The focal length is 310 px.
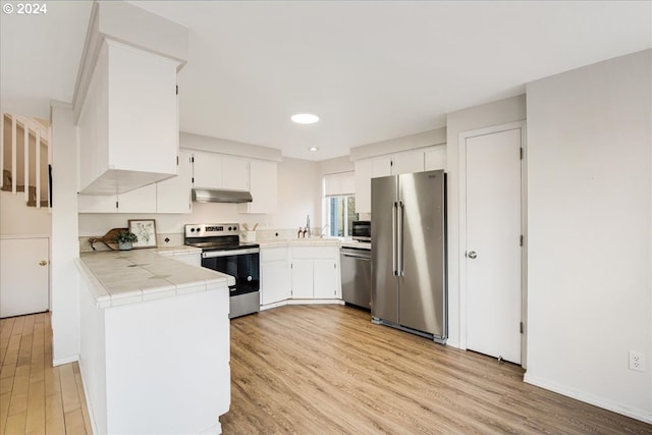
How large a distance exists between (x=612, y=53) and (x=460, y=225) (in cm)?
165

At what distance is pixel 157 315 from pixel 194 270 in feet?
1.47

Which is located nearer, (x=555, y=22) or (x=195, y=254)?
(x=555, y=22)

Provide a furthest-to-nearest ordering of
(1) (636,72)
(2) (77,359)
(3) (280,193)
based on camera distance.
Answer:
1. (3) (280,193)
2. (2) (77,359)
3. (1) (636,72)

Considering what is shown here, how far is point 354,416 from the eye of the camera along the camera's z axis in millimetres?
2004

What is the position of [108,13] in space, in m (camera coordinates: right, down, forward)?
(-1.03, -0.97, 1.47)

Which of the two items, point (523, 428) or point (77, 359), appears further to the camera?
point (77, 359)

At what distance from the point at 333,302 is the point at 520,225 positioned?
276cm

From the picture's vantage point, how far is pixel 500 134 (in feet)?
9.25

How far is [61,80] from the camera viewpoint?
235 cm

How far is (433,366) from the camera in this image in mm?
2701

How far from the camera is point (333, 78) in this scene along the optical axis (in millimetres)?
2396

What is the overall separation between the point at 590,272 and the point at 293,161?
433 cm

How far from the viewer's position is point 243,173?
4.48 metres

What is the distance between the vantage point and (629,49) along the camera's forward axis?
1978mm

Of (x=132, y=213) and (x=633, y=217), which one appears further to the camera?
(x=132, y=213)

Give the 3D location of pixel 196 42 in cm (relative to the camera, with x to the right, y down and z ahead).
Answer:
(-78, -105, 186)

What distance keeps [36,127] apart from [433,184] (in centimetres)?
521

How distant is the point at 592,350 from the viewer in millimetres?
2160

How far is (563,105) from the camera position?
2295 millimetres

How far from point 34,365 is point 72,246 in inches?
42.8

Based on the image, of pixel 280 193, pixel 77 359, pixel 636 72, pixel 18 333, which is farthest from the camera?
pixel 280 193

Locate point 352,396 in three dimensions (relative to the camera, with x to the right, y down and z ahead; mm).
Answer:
(192, 1278, 2217)
